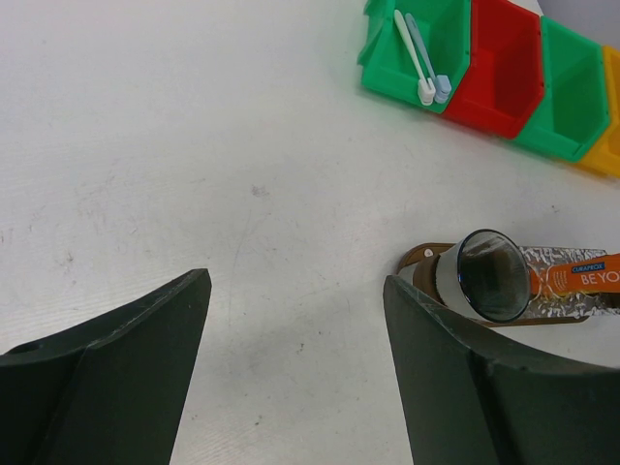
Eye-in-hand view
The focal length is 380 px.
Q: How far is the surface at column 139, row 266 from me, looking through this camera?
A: approximately 14.4 inches
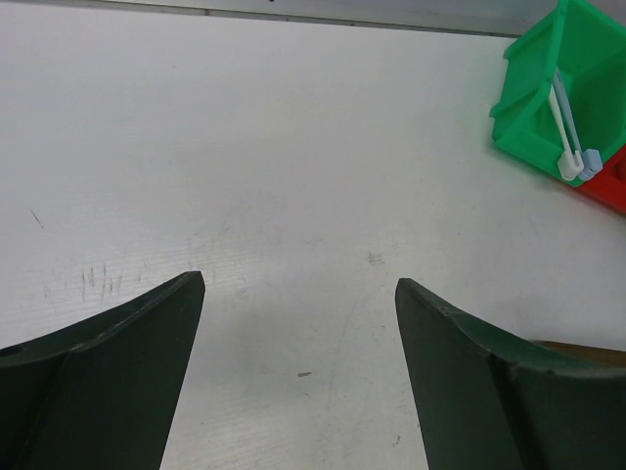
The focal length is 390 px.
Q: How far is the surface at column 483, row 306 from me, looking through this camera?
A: approximately 16.4 inches
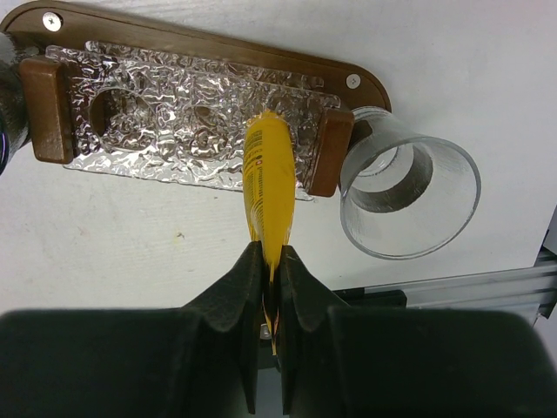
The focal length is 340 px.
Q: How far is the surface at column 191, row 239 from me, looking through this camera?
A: approximately 14.6 inches
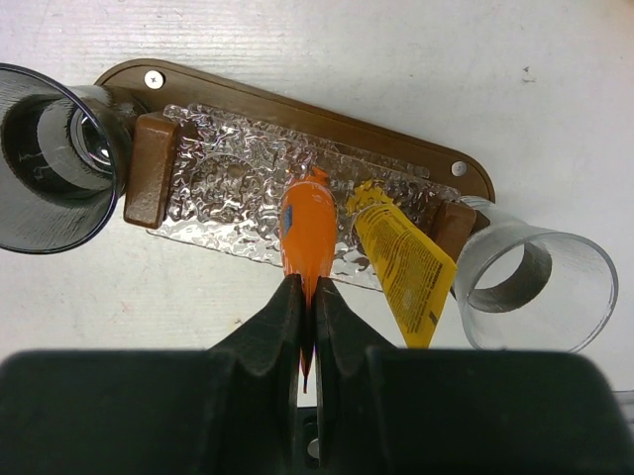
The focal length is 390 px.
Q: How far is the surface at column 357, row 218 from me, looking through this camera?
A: approximately 9.0 inches
